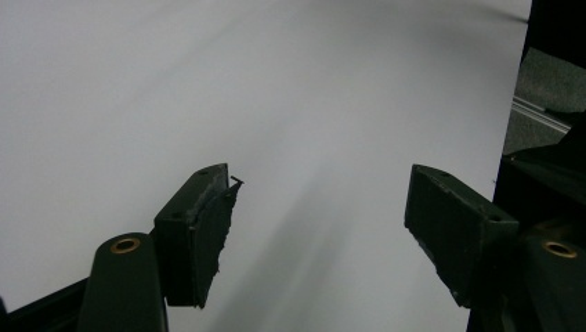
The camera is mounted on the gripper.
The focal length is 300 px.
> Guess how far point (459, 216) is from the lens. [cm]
~7.8cm
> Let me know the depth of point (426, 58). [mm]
~303mm
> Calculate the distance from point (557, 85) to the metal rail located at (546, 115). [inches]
~11.2in
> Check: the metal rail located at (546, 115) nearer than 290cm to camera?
yes
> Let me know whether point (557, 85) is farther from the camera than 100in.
no
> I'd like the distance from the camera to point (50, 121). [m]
~0.215m
